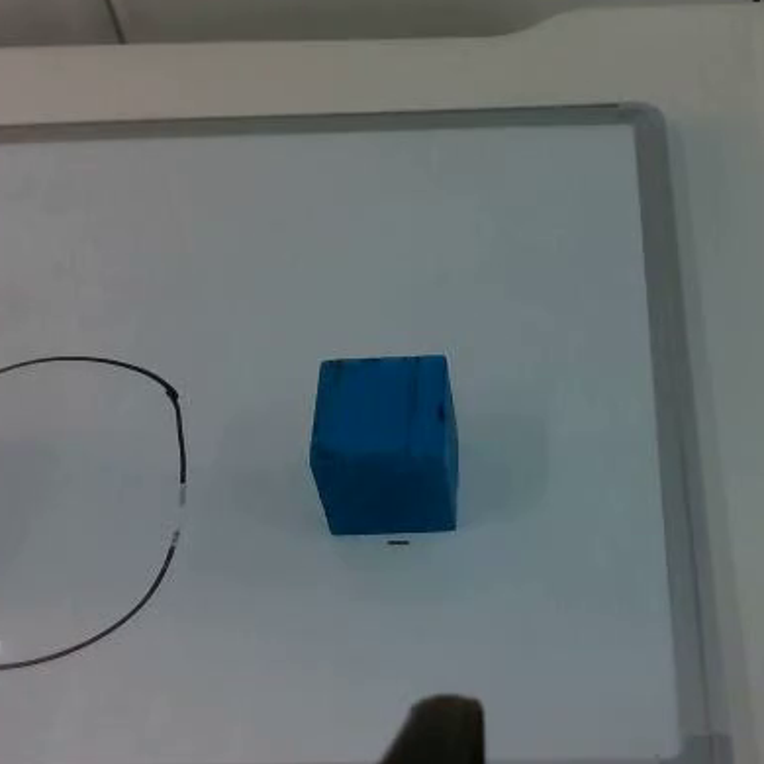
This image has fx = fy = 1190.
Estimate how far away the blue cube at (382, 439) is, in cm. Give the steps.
Physical span ≈ 6.7 cm
Endpoints: (379, 357), (387, 533)
Span in pixels = √((387 - 379)² + (533 - 357)²) = 176 px
Distance from the camera = focal length · physical span / span in pixels = 1190 · 6.7 / 176 = 45.3 cm
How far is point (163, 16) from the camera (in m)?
0.746
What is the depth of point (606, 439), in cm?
48.8
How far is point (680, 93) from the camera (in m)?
0.647
